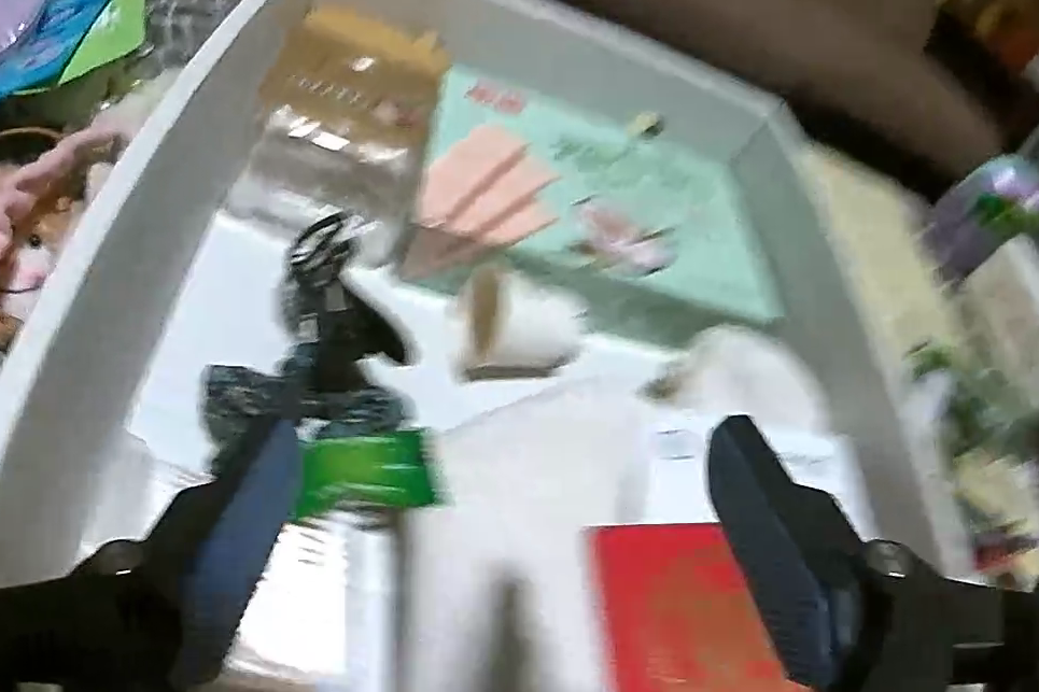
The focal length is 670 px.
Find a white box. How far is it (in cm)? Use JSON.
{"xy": [126, 227], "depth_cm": 16.8}
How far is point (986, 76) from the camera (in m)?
1.315
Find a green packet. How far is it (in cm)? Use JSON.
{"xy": [375, 469], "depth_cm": 21.3}
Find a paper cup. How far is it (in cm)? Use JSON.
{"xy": [516, 323], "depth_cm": 27.9}
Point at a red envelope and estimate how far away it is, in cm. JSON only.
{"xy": [702, 633], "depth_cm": 18.0}
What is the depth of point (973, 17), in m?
1.568
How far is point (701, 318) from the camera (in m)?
0.331
